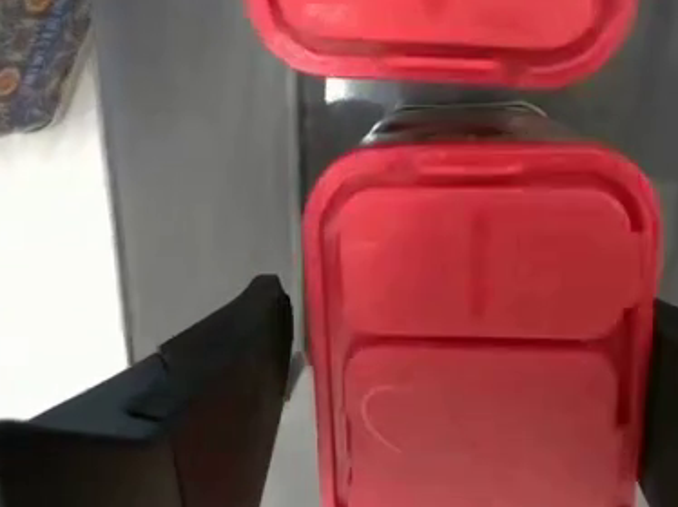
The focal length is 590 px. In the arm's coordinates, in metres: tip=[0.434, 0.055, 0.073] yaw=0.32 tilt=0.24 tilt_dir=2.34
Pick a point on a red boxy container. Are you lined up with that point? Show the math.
Red boxy container: pixel (477, 326)
Where the gripper would land: (436, 309)
Error right in the image: about 0.006 m
Error up in the image: about 0.008 m, after correcting for the viewing angle (in raw pixels, the point is below the landing spot)
Image right, in the arm's axes = (cos(yaw), sin(yaw)) = (cos(0.32), sin(0.32)) = (0.949, 0.315)
Image up, in the arm's axes = (-sin(yaw), cos(yaw)) = (-0.315, 0.949)
Move = error right * image right + error up * image up = 0.006 * (0.949, 0.315) + 0.008 * (-0.315, 0.949) = (0.003, 0.009) m
Target = tip + move = (0.434, 0.055) + (0.003, 0.009) = (0.437, 0.064) m
Length of the move = sqrt(0.003^2 + 0.009^2) = 0.009 m
Lined up (within 0.02 m)? 0.009 < 0.02, so yes
